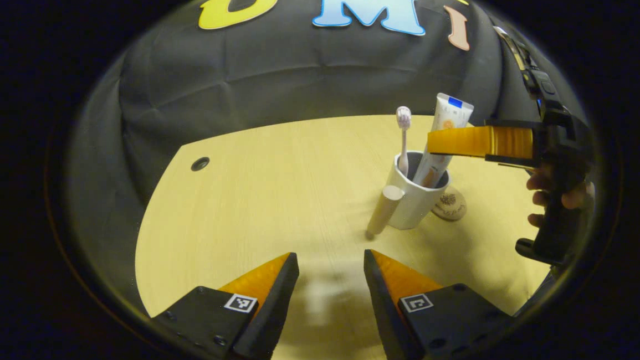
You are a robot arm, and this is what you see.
Query: What distance is the spot at pixel x=291, y=80 from the camera at? Measure in cm. Just the number.
Result: 45.3
Query: What distance is the spot at pixel x=196, y=190 from the camera at? Measure in cm. Just the number.
Result: 33.8
Query: What distance is the spot at pixel x=298, y=206 from the camera at? Measure in cm. Just the number.
Result: 30.6
Query: What distance is the spot at pixel x=258, y=78 from the camera at? Measure in cm. Just the number.
Result: 43.2
